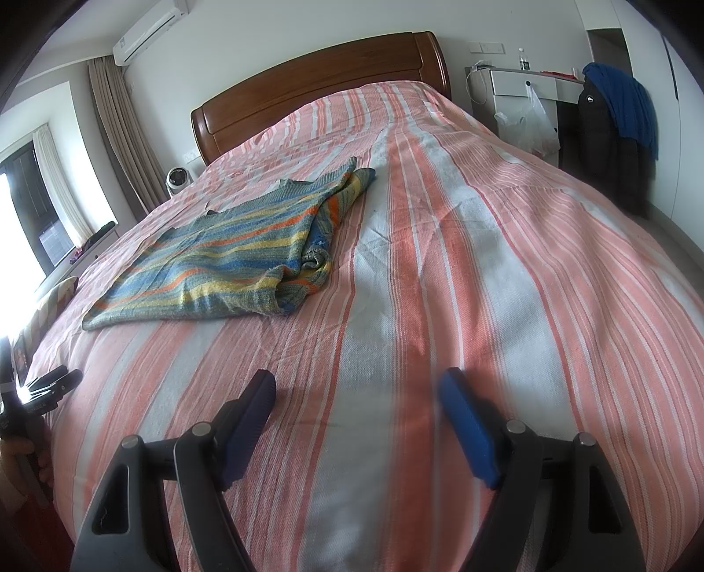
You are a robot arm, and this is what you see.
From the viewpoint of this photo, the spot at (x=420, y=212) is 7.8 inches away.
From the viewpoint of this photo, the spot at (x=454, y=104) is 36.7 inches away.
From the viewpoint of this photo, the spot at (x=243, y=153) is 53.5 inches away.
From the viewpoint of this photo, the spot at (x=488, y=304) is 4.7 inches away.
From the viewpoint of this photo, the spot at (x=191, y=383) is 5.0 inches away.
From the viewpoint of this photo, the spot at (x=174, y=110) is 58.0 inches away.
